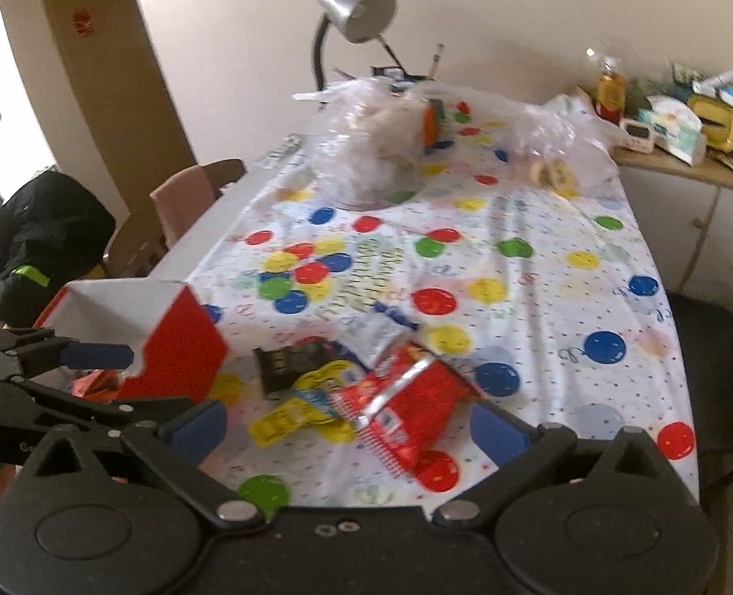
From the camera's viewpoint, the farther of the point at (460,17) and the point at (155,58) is the point at (155,58).
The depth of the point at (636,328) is 13.0 inches.
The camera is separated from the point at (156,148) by 80.2 inches.
